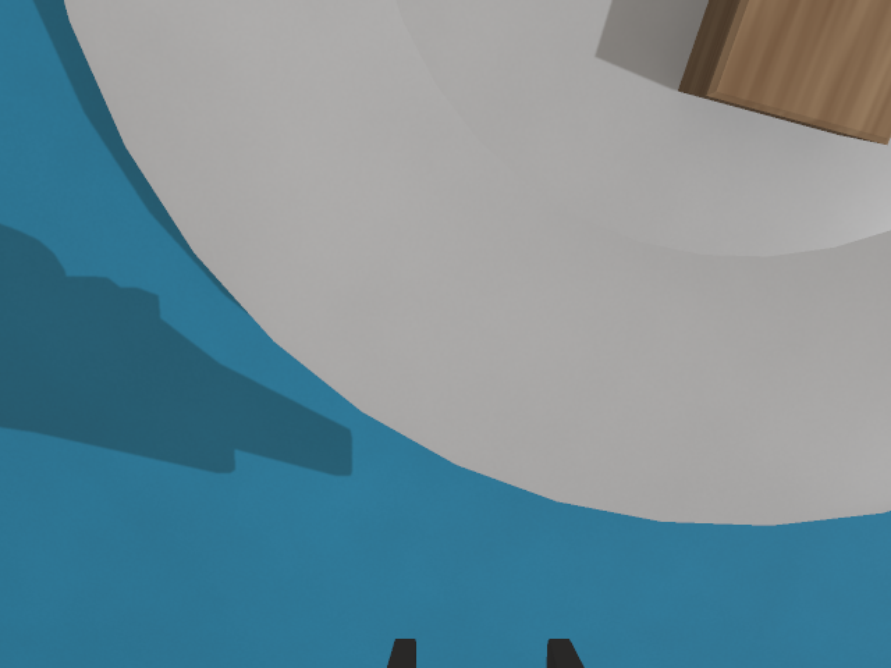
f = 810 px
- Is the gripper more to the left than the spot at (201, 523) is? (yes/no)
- no
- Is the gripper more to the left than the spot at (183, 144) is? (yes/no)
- no
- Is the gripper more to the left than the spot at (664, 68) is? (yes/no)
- yes
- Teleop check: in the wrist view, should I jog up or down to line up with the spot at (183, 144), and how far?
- 8.7 cm up
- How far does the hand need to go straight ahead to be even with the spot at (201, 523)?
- 5.4 cm
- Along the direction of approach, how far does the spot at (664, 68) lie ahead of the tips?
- 4.3 cm
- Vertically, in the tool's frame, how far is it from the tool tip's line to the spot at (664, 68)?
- 10.0 cm up
